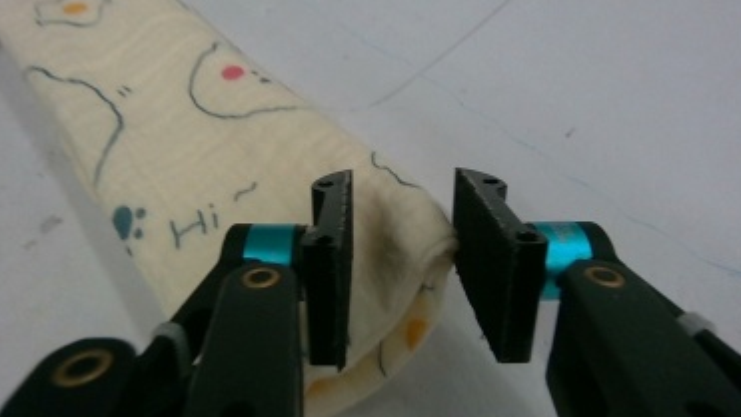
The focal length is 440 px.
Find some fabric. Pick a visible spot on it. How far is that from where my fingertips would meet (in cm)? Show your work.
Where the fingertips would meet: pixel (393, 216), depth ≈ 11.2 cm
Fabric: pixel (202, 148), depth ≈ 13.2 cm
Ahead = object depth - fingertip depth = 13.2 - 11.2 = 2.0 cm
Right of the fingertips ≈ -5.6 cm
Down from the fingertips ≈ -1.9 cm
Total distance = √(ahead² + right² + down²) = √(2.0² + (-5.6)² + (-1.9)²) = 6.2 cm
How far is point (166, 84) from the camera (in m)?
0.149
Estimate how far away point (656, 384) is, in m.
0.048
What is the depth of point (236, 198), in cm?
11.4
